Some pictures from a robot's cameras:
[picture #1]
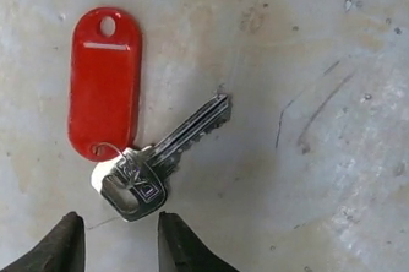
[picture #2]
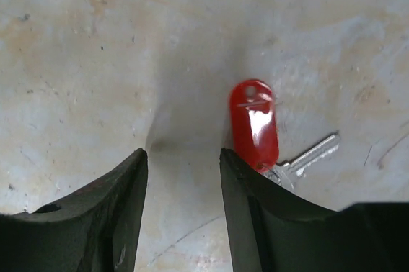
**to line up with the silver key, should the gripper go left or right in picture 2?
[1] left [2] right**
[2] right

